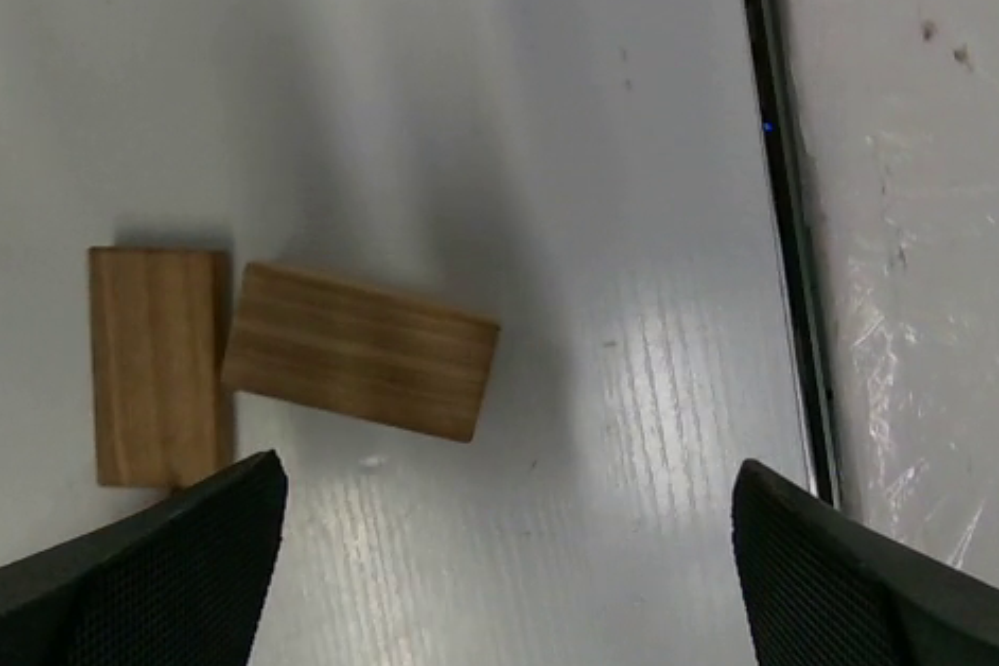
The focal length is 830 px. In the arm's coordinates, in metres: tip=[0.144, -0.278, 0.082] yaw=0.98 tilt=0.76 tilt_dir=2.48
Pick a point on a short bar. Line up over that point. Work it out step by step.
Short bar: at (160, 367)
Spot straight below the gripper: (496, 408)
Error right in the image: about -0.082 m
Error up in the image: about 0.013 m
Image right, in the arm's axes = (cos(yaw), sin(yaw)) = (cos(0.98), sin(0.98)) = (0.557, 0.830)
Image up, in the arm's axes = (-sin(yaw), cos(yaw)) = (-0.830, 0.557)
Move = error right * image right + error up * image up = -0.082 * (0.557, 0.830) + 0.013 * (-0.830, 0.557) = (-0.056, -0.061) m
New position = tip + move = (0.144, -0.278) + (-0.056, -0.061) = (0.088, -0.339) m
Length of the move = sqrt((-0.056)^2 + (-0.061)^2) = 0.083 m
Lined up before moving (within 0.02 m)? 0.083 >= 0.02, so no
